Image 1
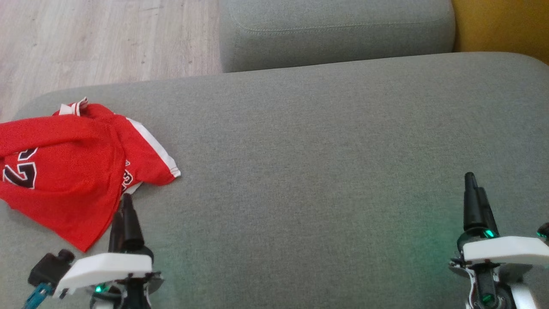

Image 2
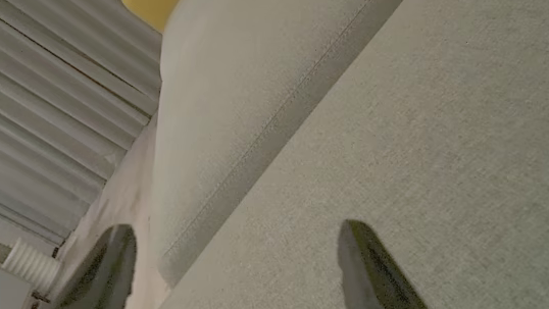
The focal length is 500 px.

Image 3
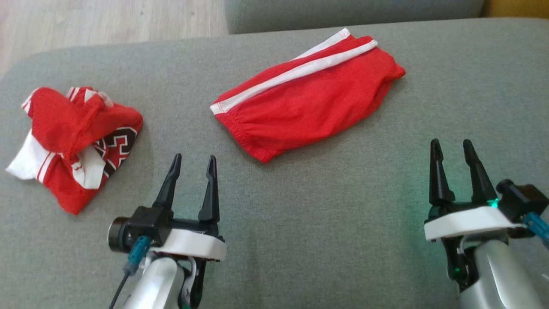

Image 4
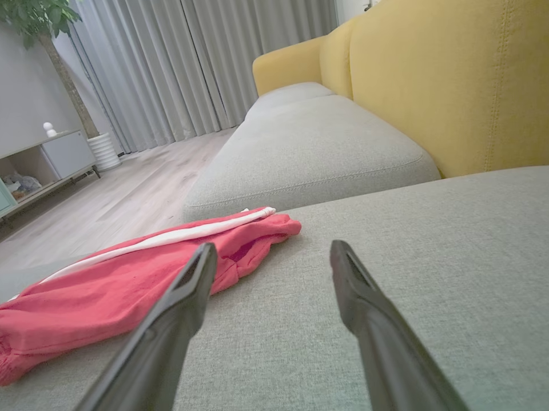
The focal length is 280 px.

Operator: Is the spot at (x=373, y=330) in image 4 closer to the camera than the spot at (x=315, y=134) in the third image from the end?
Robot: yes
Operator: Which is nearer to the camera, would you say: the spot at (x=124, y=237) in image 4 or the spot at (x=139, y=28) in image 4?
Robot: the spot at (x=124, y=237) in image 4
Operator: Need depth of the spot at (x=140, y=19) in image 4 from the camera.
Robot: 318.8 centimeters
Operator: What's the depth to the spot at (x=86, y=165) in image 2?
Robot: 381.3 centimeters
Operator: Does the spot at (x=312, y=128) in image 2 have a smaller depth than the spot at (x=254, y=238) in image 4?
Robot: no
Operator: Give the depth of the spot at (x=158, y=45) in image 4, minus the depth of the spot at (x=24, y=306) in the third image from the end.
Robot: 50.2 centimeters
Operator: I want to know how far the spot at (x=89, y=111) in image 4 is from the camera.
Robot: 335.4 centimeters
